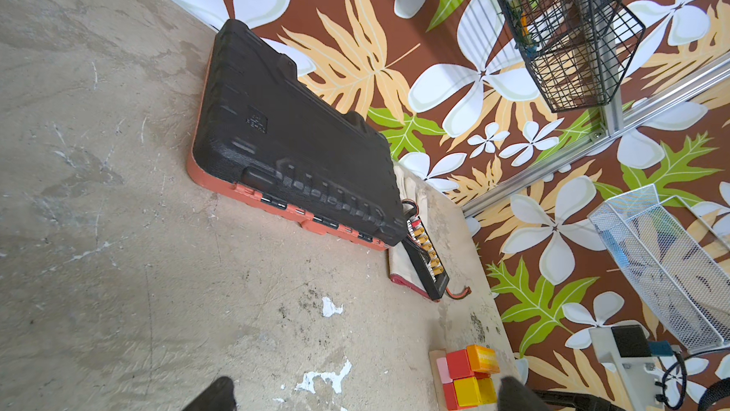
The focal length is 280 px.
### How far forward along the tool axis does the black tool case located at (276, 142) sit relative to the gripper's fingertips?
21.2 centimeters.

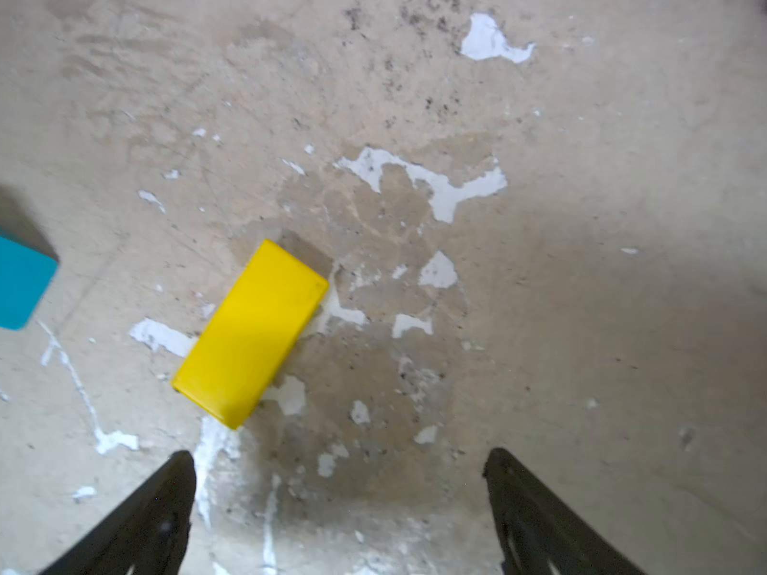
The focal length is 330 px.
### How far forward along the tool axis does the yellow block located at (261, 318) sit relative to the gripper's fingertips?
3.3 centimeters.

